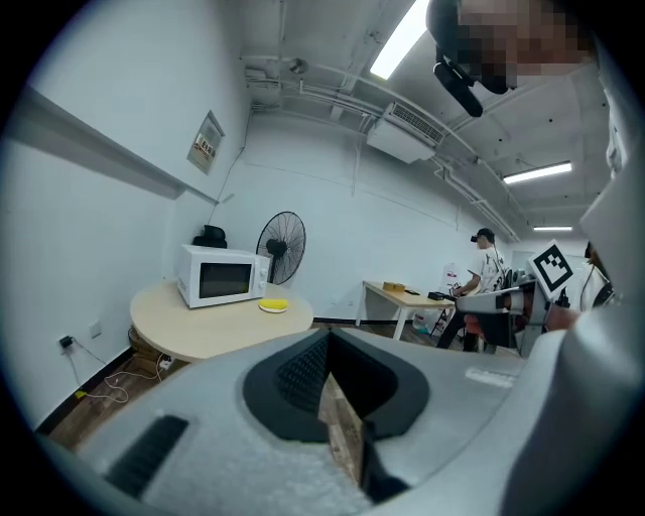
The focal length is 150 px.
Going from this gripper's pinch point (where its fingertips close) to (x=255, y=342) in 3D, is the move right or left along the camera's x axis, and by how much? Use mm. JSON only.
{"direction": "left", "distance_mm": 259}

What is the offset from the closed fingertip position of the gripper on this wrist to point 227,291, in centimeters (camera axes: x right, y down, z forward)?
(-50.2, 12.9, 57.0)

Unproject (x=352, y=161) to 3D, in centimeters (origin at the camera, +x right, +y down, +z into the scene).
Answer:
(42.7, -149.7, 218.2)

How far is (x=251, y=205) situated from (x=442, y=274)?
3.81 m

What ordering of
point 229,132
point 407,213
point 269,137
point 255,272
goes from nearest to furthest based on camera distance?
point 255,272, point 229,132, point 269,137, point 407,213

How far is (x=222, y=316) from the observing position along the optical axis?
0.57 m

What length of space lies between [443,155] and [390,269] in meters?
2.19

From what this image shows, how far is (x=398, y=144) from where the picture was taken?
1.85 metres

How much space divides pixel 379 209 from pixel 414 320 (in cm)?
215.2

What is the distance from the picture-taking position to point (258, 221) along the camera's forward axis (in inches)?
77.69

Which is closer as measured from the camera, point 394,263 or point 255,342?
point 255,342

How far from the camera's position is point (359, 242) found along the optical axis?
90.60 inches

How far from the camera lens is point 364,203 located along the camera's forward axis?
2.27 m

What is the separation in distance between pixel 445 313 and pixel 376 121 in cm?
334.0

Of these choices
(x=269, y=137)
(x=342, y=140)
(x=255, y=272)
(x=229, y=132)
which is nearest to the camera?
(x=255, y=272)

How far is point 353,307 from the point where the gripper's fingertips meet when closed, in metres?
2.44

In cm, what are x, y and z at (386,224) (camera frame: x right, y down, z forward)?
(100.6, -51.8, 238.3)

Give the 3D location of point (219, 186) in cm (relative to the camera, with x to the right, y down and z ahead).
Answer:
(-137.4, -89.2, 164.2)

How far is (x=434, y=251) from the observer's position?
267.0cm

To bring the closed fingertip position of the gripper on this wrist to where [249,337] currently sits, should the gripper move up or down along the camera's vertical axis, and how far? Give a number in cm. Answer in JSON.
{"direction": "down", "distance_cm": 25.2}

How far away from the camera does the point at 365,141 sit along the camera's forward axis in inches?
86.36

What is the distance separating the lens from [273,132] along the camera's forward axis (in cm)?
188.8

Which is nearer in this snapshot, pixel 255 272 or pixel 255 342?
pixel 255 342

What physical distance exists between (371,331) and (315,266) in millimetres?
1343

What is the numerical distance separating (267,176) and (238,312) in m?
1.95

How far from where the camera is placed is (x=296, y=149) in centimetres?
199.5

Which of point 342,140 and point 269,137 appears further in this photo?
point 342,140
